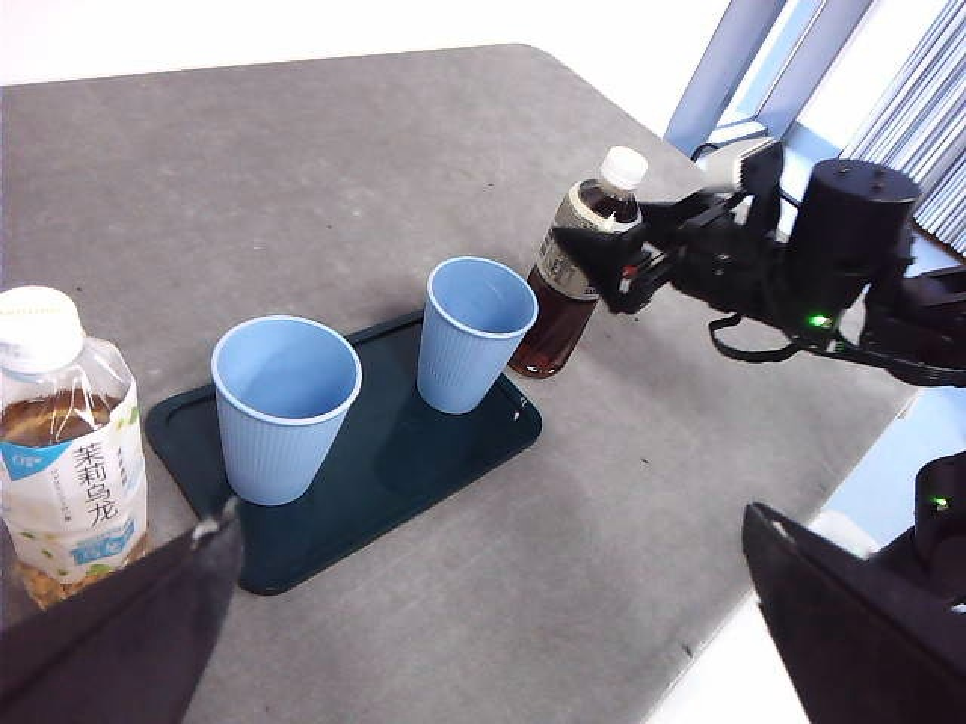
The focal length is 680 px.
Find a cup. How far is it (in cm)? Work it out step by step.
Location: (287, 376)
Edges: (278, 316), (303, 492)
Size in the image = √((303 - 278)² + (492 - 316)²) = 178 px
True size ≈ 11.9 cm
Depth = focal length · true size / size in the image = 680 · 11.9 / 178 = 45.5 cm
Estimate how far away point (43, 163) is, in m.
0.609
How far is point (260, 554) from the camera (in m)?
0.435
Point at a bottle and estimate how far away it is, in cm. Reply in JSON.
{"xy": [598, 204], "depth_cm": 51.4}
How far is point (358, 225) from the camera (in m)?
0.691
